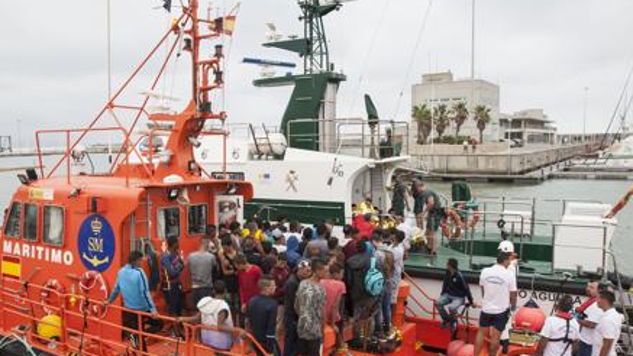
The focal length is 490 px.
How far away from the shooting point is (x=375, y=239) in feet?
22.5

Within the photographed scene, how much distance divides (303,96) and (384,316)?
8.52 meters

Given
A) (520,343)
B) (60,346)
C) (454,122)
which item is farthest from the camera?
(454,122)

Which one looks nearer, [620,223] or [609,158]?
[620,223]

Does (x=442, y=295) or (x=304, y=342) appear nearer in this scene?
(x=304, y=342)

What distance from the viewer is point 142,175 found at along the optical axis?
6.80 m

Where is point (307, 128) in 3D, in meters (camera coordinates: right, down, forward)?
(-0.27, -1.42, 13.84)

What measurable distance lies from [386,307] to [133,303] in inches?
127

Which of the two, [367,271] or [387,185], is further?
[387,185]

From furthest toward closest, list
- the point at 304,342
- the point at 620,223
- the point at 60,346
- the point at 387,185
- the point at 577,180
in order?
1. the point at 577,180
2. the point at 620,223
3. the point at 387,185
4. the point at 60,346
5. the point at 304,342

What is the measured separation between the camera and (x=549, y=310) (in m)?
8.54

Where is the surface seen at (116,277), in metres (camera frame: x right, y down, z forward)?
(-2.50, 1.24, 5.94)

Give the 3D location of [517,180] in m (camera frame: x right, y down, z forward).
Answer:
(19.40, 0.17, 49.40)

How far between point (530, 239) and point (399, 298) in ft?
16.0

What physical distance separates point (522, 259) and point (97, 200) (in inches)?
315

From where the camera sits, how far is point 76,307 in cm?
631

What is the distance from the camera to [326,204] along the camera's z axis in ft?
39.7

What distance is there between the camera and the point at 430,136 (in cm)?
6229

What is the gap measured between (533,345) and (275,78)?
987 centimetres

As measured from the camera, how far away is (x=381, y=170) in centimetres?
1283

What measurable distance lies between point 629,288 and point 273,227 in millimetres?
8203

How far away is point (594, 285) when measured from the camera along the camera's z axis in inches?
250

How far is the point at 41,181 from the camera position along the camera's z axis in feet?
22.9
